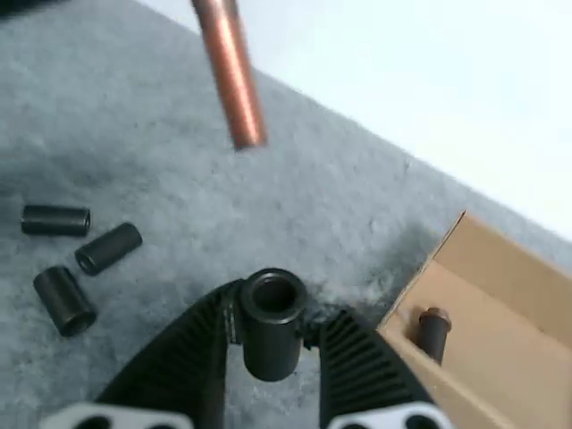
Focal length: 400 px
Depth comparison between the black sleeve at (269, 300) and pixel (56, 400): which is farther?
Pixel (56, 400)
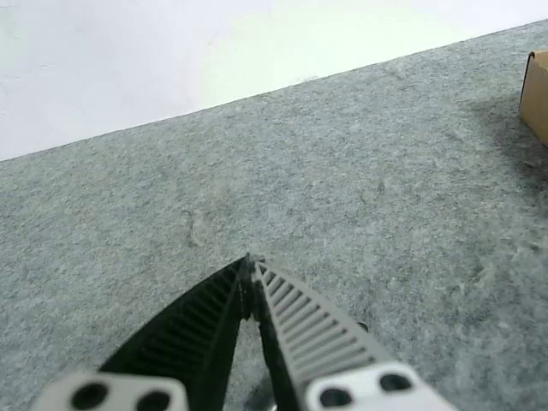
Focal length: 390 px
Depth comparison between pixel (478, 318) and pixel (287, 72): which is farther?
Pixel (287, 72)
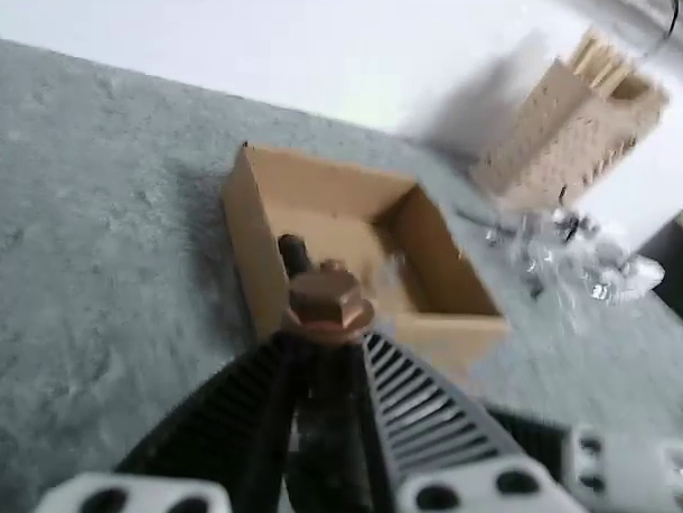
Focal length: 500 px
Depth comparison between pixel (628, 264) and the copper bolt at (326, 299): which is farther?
Pixel (628, 264)
